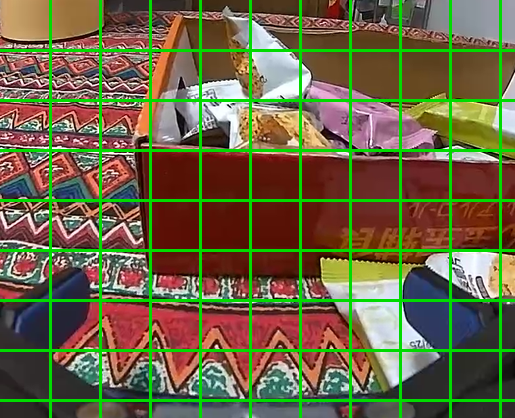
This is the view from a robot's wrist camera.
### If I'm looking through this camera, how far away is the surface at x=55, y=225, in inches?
9.9 inches

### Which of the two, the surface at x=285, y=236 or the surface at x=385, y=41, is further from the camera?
the surface at x=385, y=41

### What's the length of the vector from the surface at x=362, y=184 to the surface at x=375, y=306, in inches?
2.0 inches

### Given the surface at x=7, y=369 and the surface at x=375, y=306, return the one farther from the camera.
the surface at x=375, y=306

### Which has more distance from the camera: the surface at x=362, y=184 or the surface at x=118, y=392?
the surface at x=362, y=184

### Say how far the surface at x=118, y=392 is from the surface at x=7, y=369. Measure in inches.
4.4 inches

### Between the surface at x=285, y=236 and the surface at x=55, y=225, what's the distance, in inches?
4.9 inches

